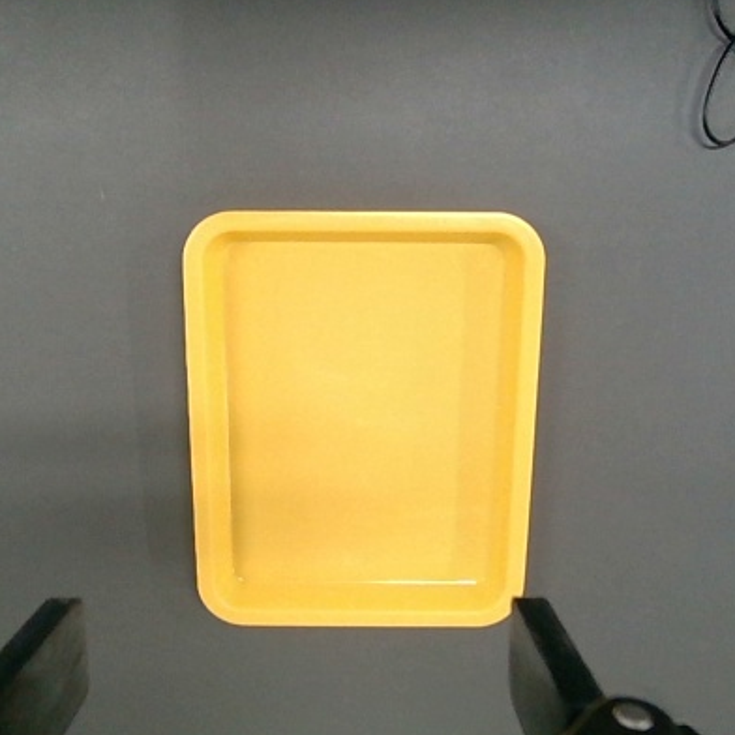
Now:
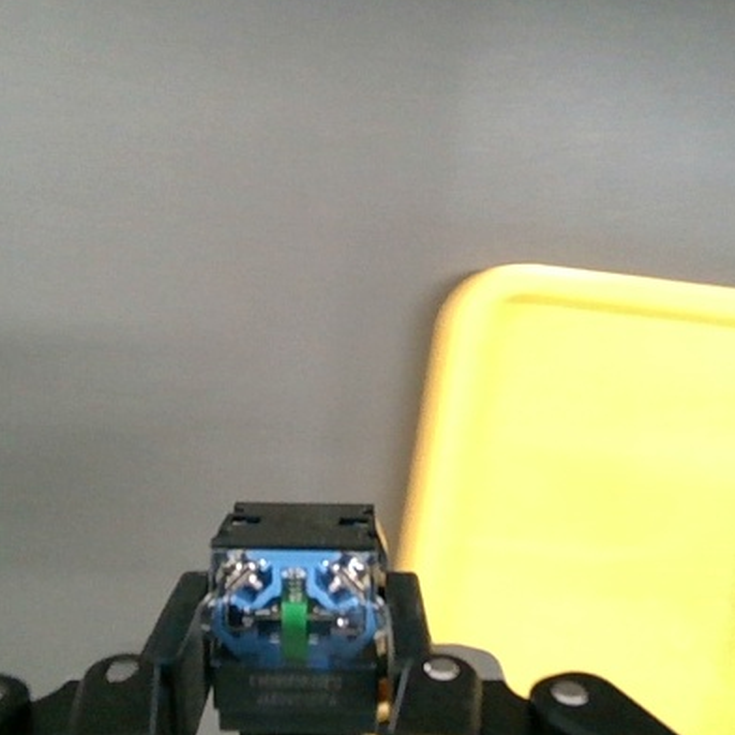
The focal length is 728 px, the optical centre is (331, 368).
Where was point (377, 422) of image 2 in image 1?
[163, 338]
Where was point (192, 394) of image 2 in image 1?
[33, 331]
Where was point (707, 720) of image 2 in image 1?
[461, 548]
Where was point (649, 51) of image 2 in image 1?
[302, 52]
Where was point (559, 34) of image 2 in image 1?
[237, 50]
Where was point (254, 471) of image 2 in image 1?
[84, 382]
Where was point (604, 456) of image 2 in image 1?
[331, 346]
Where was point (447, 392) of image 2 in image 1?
[194, 307]
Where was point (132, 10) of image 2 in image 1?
out of view
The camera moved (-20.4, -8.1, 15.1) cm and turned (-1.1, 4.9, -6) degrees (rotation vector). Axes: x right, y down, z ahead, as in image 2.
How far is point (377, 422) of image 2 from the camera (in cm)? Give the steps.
Same point in image 1: (163, 338)
Lens distortion: small
Corrected for the turn = (163, 338) rotated by (1.1, -4.9, 6) degrees = (101, 302)
Disparity in x = 101 - 377 = -276 px
Pixels from centre = 101 - 331 = -230 px
Depth = (focal length * move right - pixels from centre * move ahead) / disparity = (728 * (-20.4) - (-230) * 15.1) / (-276) = (-14851.2 - (-3473)) / (-276) = -11378.2 / (-276) = 41.2 cm
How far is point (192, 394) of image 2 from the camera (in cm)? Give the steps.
Same point in image 1: (33, 331)
Lens distortion: small
Corrected for the turn = (33, 331) rotated by (1.1, -4.9, 6) degrees = (-36, 280)
Disparity in x = -36 - 192 = -228 px
Pixels from centre = -36 - 331 = -367 px
Depth = (focal length * move right - pixels from centre * move ahead) / disparity = (728 * (-20.4) - (-367) * 15.1) / (-228) = (-14851.2 - (-5541.7)) / (-228) = -9309.5 / (-228) = 40.8 cm
